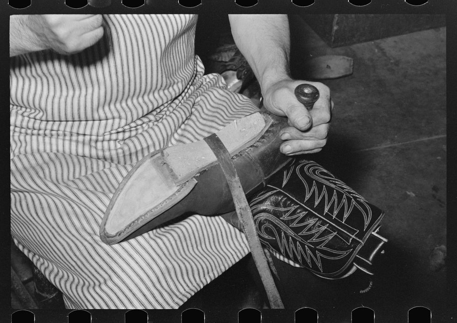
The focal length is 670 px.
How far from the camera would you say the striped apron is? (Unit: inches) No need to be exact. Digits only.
46
